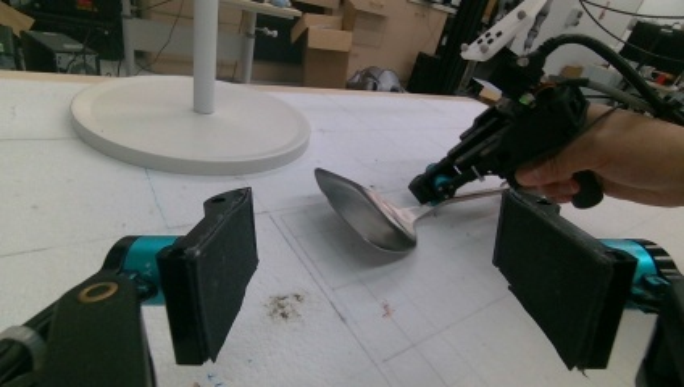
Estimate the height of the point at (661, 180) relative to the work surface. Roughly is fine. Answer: It's 86mm up.
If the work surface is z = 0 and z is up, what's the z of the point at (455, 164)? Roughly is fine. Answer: Its height is 45mm.
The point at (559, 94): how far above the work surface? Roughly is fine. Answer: Its height is 118mm.
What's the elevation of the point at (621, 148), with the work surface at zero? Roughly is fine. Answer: Its height is 98mm.
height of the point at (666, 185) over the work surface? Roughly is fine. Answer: It's 84mm up.
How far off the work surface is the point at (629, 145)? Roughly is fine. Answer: Its height is 101mm.
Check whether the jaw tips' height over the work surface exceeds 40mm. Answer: Yes
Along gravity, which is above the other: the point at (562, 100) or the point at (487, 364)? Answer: It's the point at (562, 100).
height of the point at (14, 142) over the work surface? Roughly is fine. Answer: Its height is 0mm.
